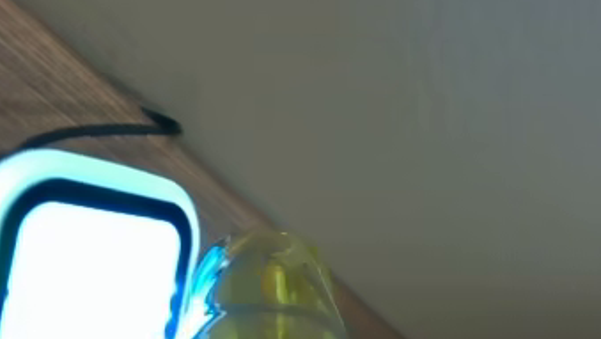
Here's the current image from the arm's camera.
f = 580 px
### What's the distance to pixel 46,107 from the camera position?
Approximately 263 mm.

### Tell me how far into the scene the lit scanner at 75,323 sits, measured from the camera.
Close to 159 mm.

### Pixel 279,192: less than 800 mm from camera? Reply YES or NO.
YES.

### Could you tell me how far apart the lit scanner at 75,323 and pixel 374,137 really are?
Somewhere around 207 mm.

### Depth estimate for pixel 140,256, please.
Around 180 mm.

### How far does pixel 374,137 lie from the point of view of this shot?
Depth: 326 mm.

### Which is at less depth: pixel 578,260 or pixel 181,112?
Pixel 181,112 is closest.

